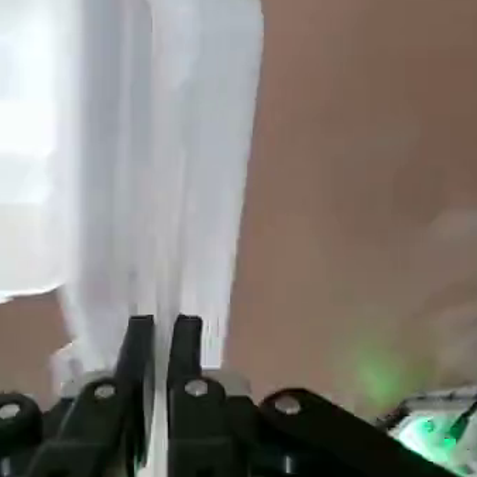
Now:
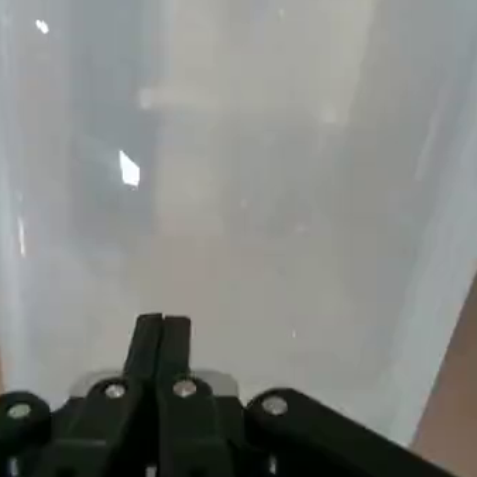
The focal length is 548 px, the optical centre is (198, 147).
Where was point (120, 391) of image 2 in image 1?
on the gripper
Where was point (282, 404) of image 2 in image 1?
on the gripper
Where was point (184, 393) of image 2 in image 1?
on the gripper
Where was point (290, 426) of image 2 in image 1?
on the gripper
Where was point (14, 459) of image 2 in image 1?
on the gripper
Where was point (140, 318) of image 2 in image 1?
on the gripper
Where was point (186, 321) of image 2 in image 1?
on the gripper
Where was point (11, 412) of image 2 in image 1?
on the gripper
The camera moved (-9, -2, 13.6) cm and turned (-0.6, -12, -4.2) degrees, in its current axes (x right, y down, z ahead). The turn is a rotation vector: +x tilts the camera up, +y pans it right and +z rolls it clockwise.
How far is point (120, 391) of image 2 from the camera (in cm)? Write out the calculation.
Match in image 1: it moves with the camera, so can't triangulate
Depth by eye ~ 10.8 cm
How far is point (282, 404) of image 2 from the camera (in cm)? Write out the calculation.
Match in image 1: it moves with the camera, so can't triangulate
Depth by eye ~ 10.0 cm
